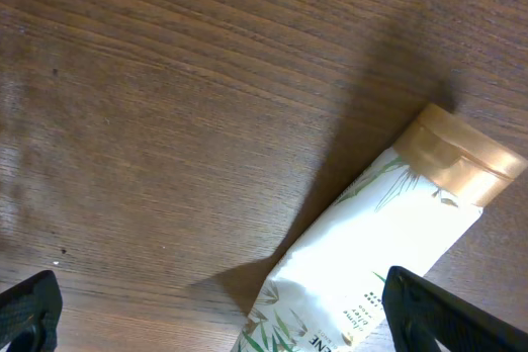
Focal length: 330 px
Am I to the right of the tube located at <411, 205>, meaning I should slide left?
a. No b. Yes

a

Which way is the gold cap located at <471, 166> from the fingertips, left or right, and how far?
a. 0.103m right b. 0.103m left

a

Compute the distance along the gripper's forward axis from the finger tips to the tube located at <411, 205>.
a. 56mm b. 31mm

a

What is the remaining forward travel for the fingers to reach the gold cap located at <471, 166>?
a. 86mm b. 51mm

b

